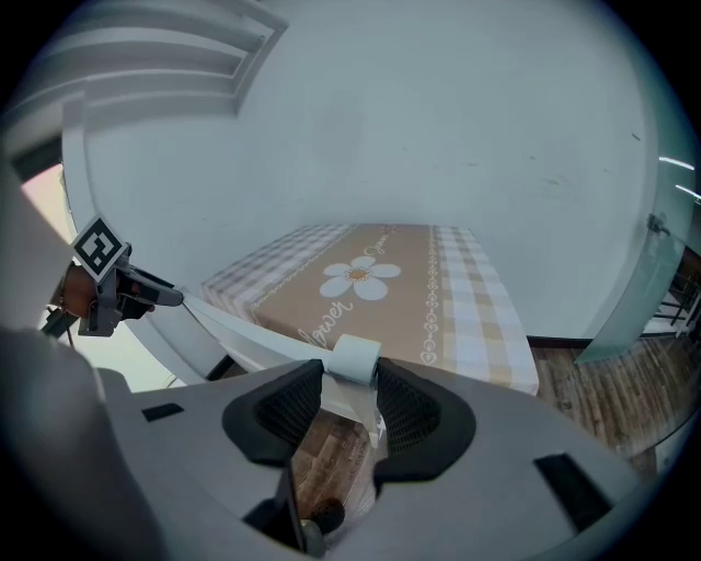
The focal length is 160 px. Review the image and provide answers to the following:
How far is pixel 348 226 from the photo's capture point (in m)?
0.73

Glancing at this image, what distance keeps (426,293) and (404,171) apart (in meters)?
0.59

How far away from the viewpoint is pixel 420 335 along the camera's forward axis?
207 millimetres

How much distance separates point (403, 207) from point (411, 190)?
0.08m

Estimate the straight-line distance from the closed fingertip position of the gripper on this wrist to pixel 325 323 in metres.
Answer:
0.15

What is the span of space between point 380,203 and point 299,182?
18.45 inches

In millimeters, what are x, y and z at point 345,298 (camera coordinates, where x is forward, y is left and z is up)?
(298, 2, -38)

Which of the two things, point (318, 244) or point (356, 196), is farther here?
point (356, 196)

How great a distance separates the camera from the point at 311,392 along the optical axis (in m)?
0.09

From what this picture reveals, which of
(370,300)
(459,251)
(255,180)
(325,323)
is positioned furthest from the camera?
(255,180)

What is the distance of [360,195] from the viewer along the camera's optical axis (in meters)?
0.74

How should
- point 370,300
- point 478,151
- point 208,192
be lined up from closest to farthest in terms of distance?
point 370,300 → point 478,151 → point 208,192

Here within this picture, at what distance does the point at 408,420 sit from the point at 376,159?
0.82 m

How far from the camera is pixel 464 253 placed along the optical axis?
1.258ft

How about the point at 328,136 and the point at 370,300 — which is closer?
the point at 370,300

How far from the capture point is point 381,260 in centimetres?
40.6

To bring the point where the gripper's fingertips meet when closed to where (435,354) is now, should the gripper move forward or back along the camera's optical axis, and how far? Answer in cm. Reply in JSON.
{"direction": "forward", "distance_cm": 7.3}

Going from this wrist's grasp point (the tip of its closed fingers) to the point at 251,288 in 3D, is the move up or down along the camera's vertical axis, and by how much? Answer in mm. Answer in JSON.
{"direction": "up", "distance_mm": 26}

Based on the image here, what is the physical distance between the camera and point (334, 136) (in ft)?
2.08

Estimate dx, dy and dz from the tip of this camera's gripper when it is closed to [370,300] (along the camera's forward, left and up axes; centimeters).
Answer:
(17.6, -4.8, 1.3)

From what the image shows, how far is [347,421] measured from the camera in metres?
0.66

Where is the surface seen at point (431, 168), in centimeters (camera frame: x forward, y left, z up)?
(56.3, -34.5, 45.0)

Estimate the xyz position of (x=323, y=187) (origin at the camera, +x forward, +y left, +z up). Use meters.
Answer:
(0.790, 0.120, 0.465)

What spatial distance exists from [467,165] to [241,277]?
90.1 centimetres

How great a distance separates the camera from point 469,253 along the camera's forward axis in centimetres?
38.0
